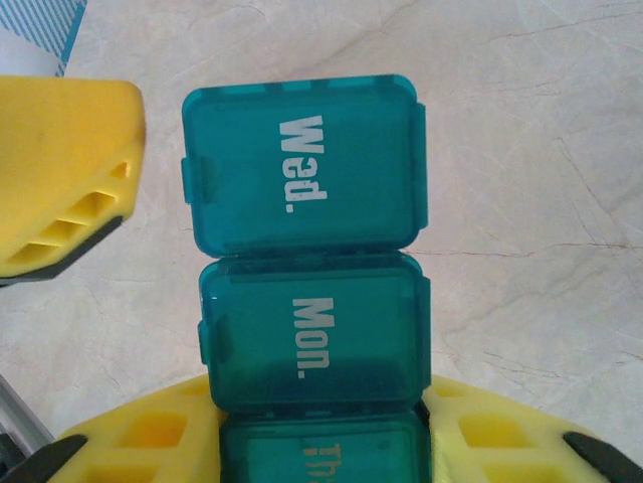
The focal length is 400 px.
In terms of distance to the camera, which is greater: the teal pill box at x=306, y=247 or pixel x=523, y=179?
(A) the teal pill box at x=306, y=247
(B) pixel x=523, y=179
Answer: B
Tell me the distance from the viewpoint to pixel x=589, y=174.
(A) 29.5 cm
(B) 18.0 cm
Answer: B
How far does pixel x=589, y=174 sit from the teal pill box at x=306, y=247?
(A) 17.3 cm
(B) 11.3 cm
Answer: A
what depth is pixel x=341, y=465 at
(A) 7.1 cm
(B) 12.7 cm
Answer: A
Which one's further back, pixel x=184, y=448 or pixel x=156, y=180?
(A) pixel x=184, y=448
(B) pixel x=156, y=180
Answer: B
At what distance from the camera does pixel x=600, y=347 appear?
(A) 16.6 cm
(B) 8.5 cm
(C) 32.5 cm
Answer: A
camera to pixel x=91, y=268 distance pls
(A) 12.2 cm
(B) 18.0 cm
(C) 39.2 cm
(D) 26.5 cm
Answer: C
